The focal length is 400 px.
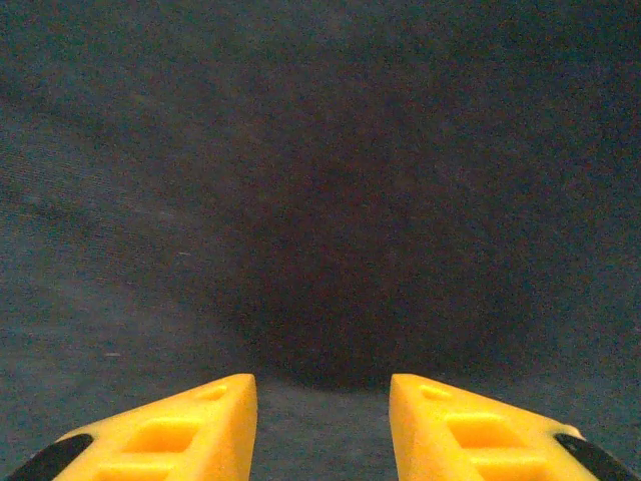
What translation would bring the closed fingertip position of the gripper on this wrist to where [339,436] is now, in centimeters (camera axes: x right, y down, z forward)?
(0.5, 2.1, 2.2)

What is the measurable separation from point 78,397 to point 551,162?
148 mm

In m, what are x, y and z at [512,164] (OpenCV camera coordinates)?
(0.051, -0.021, 0.104)

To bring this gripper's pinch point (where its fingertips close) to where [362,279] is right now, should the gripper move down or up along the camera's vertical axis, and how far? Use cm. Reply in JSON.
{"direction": "up", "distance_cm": 2.6}

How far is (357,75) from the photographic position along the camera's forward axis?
10.1 centimetres

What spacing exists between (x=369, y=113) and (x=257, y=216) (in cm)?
4.0

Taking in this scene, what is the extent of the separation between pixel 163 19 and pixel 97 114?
30 mm

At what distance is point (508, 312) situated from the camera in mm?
109

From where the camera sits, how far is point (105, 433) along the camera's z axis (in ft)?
0.21

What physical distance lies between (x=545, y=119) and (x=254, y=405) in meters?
0.10

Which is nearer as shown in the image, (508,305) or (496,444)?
(496,444)

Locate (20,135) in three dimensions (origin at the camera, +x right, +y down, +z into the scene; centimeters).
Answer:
(-7.9, -2.9, 10.3)

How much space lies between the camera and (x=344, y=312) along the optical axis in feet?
0.36

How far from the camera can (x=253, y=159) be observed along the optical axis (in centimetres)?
10.4

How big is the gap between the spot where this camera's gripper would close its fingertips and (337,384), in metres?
0.02

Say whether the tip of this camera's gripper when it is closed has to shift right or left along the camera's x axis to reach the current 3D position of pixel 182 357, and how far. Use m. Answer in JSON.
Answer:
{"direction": "left", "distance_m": 0.040}

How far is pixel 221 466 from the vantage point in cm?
6.5

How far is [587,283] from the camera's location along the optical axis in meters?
0.11

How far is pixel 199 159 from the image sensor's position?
10.4 cm

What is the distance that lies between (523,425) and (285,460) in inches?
2.94

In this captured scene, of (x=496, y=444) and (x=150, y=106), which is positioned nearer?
(x=496, y=444)

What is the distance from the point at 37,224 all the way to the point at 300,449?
0.10 m

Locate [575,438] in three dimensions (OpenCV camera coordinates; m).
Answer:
(0.041, 0.031, 0.063)

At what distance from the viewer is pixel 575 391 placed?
4.45 inches
